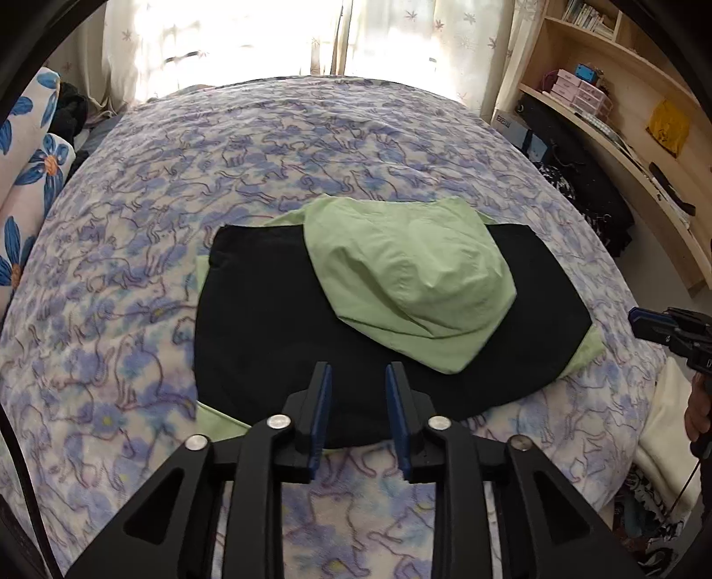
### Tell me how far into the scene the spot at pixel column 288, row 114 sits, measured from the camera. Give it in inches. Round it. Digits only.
23

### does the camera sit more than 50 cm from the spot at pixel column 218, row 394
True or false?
False.

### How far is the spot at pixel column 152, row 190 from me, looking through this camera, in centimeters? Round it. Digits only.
39

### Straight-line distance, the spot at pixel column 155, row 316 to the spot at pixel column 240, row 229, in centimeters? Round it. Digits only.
16

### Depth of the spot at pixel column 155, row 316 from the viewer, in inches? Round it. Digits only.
11

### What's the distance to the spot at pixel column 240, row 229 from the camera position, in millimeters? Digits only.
326

